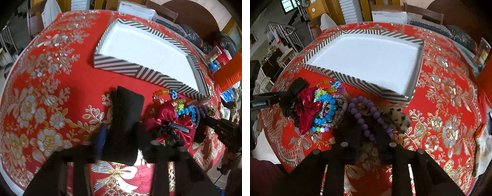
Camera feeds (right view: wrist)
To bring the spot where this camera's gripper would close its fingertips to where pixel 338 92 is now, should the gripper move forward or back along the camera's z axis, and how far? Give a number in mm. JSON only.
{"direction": "forward", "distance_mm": 46}

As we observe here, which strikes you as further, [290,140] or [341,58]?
[341,58]

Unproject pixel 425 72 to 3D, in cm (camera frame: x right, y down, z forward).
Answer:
(14.0, -7.4, 17.8)

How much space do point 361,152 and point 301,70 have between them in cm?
33.1

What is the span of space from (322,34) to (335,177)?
763 millimetres

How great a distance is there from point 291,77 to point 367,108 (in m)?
0.342

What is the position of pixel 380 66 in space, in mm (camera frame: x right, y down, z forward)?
(32, -85, 198)

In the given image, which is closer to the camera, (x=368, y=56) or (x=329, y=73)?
(x=329, y=73)

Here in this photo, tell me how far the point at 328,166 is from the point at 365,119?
0.085 meters

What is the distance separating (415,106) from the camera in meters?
0.146

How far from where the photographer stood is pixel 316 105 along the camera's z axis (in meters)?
0.143

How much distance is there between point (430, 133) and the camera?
0.393 feet

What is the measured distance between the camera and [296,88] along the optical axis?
18.5 cm

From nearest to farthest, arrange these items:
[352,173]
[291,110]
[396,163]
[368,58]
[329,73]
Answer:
[396,163]
[352,173]
[291,110]
[329,73]
[368,58]

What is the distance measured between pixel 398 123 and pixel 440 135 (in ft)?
0.299

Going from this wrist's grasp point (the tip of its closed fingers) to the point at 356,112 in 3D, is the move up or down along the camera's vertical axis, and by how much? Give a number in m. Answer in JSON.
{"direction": "up", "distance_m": 0.023}

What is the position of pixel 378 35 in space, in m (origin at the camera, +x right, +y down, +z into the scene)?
(0.038, -0.228, 0.245)

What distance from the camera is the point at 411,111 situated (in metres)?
0.144

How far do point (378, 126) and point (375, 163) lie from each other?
0.061 metres

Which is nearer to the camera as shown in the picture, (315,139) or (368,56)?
(315,139)

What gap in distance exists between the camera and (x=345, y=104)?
0.140 m

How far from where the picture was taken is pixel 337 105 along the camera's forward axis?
14.6 centimetres

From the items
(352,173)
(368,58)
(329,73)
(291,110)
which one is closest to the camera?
(352,173)

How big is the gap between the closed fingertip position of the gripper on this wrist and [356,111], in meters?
0.029

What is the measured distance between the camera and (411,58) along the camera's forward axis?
0.201m

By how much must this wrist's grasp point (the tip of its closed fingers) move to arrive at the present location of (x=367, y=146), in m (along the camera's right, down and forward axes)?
(0.001, 0.028, 0.000)

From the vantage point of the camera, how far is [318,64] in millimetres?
252
